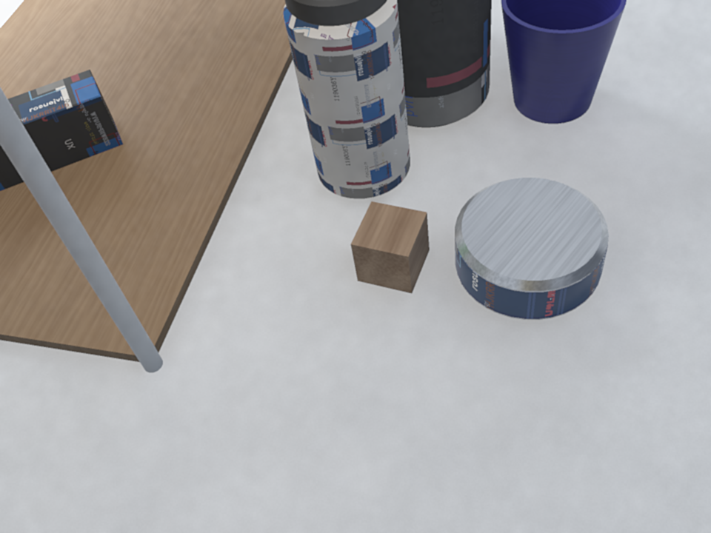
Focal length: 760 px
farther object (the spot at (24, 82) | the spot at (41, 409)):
The spot at (24, 82)
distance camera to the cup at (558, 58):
0.48 metres
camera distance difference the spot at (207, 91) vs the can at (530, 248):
0.17 metres
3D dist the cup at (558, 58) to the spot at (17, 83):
0.43 metres
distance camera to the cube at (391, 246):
0.43 metres
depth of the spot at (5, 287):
0.48 metres
